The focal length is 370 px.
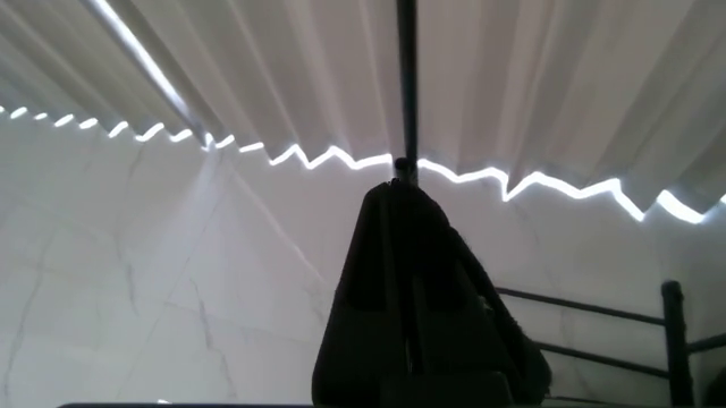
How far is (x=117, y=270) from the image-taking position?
1430mm

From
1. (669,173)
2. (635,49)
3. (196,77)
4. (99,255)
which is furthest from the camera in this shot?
(99,255)

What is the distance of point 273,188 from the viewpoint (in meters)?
1.48

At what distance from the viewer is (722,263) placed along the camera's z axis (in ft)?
3.59

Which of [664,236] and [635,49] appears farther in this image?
[664,236]

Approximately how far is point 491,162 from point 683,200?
60.2 centimetres

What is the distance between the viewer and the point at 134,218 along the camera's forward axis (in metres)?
1.53

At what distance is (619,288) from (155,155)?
1.87 metres

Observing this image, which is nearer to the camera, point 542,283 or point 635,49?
point 635,49

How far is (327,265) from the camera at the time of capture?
1289 millimetres

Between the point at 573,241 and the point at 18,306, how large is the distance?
2.08 meters

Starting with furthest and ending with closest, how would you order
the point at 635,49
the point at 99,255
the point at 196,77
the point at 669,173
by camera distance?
1. the point at 99,255
2. the point at 196,77
3. the point at 669,173
4. the point at 635,49

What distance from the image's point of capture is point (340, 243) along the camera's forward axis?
1316 millimetres

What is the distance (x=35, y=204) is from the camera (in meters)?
1.67

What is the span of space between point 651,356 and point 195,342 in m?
1.38

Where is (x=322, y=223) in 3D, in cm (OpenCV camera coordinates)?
(-14.2, 6.2, 137.2)

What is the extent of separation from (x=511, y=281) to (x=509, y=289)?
28 millimetres

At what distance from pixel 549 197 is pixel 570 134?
26.2 centimetres

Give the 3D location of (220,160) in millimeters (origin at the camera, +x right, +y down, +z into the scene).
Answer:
(-608, -203, 1589)

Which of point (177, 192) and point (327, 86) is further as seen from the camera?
point (177, 192)

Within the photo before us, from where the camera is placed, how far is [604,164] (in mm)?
1147

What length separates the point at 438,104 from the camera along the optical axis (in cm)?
113.8

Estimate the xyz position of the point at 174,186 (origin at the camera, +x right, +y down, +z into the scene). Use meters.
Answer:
(-0.802, -0.089, 1.569)
